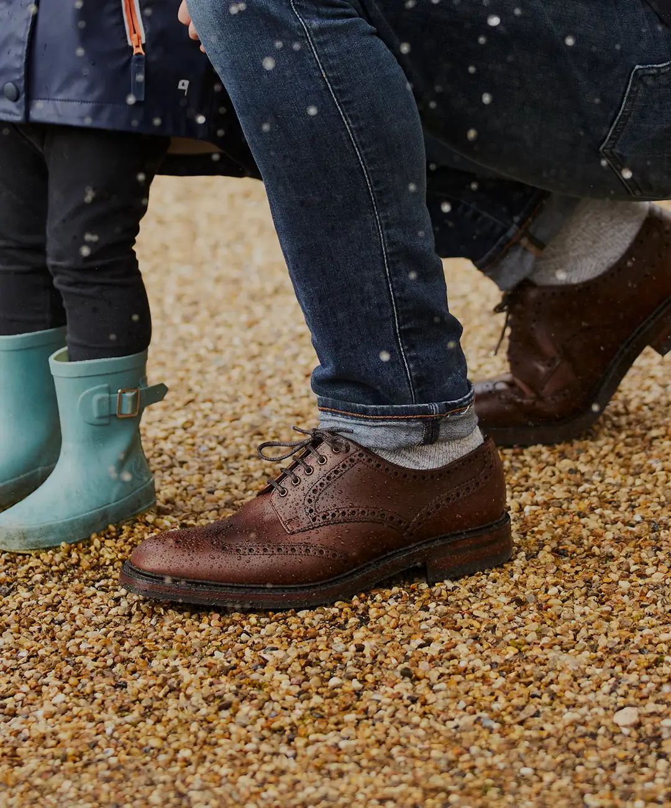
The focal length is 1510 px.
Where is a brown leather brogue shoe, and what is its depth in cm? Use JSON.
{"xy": [333, 529], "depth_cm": 112.4}
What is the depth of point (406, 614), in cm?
112.2
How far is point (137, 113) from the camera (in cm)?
118.1
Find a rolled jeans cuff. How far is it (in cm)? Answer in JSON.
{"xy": [399, 422], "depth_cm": 111.4}
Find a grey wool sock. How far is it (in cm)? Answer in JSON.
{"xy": [589, 242], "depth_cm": 138.0}
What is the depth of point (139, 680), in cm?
105.5
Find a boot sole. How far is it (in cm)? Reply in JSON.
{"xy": [345, 584], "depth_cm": 113.2}
